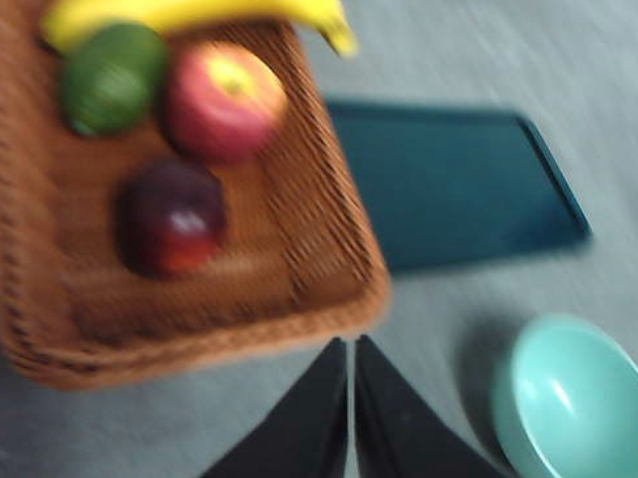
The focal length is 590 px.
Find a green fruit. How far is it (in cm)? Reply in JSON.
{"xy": [113, 73], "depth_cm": 34.1}
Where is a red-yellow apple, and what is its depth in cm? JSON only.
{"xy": [227, 98], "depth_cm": 35.0}
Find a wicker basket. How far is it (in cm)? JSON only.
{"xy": [296, 276], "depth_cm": 38.0}
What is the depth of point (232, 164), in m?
0.382
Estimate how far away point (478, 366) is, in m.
0.428
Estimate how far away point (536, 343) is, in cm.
41.7
